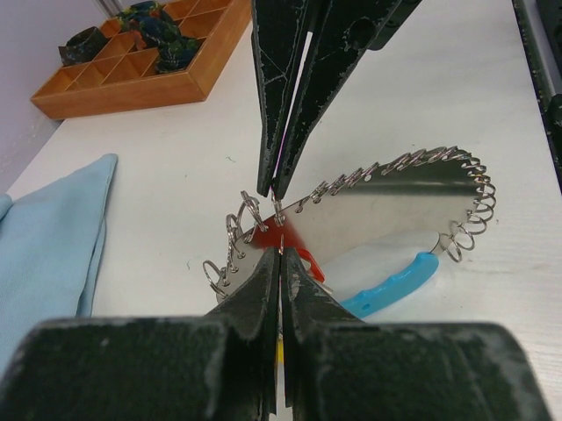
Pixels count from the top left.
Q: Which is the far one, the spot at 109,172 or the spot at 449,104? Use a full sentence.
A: Of the spot at 109,172 and the spot at 449,104, the more remote from the camera is the spot at 109,172.
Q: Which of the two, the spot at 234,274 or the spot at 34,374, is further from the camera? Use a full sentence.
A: Comparing the spot at 34,374 and the spot at 234,274, the more distant object is the spot at 234,274.
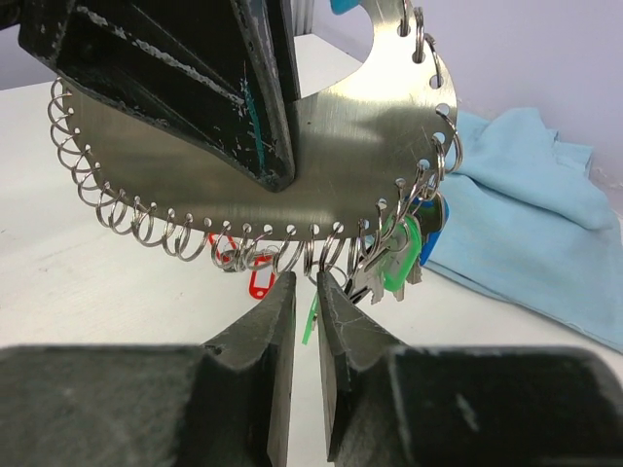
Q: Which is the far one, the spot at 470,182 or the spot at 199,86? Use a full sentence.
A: Of the spot at 470,182 and the spot at 199,86, the more remote from the camera is the spot at 470,182.
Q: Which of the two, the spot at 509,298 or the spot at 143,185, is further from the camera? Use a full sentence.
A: Comparing the spot at 143,185 and the spot at 509,298, the more distant object is the spot at 509,298.
